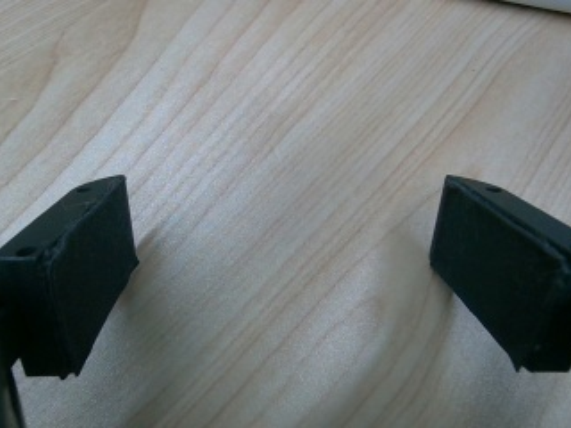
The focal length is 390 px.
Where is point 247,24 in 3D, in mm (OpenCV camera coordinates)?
(-14, -67, 135)

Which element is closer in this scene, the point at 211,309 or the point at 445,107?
the point at 211,309

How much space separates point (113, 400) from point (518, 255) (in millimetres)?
87

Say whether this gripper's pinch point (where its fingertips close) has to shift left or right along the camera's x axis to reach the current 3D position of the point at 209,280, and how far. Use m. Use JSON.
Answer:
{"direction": "left", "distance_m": 0.017}

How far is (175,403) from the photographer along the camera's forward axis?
86mm

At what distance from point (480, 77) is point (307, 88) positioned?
58 mm

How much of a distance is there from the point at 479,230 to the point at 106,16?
13.6 centimetres

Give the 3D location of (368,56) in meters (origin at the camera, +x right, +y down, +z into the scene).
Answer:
(0.028, -0.054, 0.133)

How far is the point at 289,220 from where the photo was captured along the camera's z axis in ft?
0.350

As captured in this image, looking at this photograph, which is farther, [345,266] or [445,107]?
[445,107]

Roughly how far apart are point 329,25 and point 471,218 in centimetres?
9.3

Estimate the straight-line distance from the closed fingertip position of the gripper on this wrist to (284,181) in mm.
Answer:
6

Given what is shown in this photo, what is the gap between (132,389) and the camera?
0.284 feet

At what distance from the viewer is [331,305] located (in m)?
0.098

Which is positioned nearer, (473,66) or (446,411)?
(446,411)

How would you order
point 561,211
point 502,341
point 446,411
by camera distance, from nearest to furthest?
point 502,341 → point 446,411 → point 561,211

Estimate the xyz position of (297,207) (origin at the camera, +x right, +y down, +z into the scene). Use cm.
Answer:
(0.3, -0.2, 10.8)

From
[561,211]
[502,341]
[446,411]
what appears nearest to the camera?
[502,341]

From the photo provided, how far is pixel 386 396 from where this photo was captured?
0.297 ft

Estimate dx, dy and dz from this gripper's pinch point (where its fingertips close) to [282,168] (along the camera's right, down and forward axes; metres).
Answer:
(0.001, -0.009, 0.005)

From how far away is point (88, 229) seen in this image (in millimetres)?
63

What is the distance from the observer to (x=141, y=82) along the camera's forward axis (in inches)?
4.80

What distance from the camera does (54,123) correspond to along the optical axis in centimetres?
11.3

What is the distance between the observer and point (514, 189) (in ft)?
0.380

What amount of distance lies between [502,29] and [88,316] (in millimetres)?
159

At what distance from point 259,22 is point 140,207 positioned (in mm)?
79

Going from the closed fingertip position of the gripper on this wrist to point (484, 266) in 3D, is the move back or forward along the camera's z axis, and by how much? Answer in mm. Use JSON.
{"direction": "back", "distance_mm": 35}
